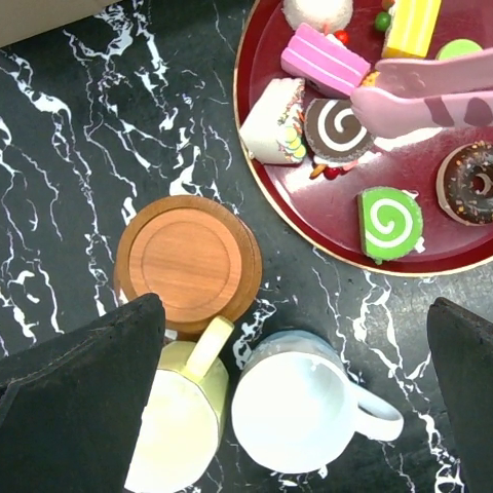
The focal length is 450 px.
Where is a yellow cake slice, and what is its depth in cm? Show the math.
Position in the image: (404, 36)
Opposite edges: (391, 23), (432, 33)
Apparent size = √((432 - 391)² + (33 - 23)²) = 42 px
Actual size ≈ 3.4 cm
Depth = focal length × actual size / apparent size = 450 × 3.4 / 42 = 36.4 cm
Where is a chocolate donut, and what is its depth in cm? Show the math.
Position in the image: (480, 182)
Opposite edges: (479, 141), (479, 224)
Apparent size = 224 - 141 = 83 px
Actual size ≈ 6.7 cm
Depth = focal length × actual size / apparent size = 450 × 6.7 / 83 = 36.3 cm
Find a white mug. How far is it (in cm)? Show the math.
Position in the image: (301, 410)
Opposite edges: (259, 462), (344, 373)
Apparent size = √((344 - 259)² + (462 - 373)²) = 123 px
Actual size ≈ 8.7 cm
Depth = focal length × actual size / apparent size = 450 × 8.7 / 123 = 31.8 cm
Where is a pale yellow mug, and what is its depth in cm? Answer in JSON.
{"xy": [183, 413], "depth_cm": 28.1}
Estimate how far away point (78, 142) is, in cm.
38.1
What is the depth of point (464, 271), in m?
0.396
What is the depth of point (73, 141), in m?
0.380
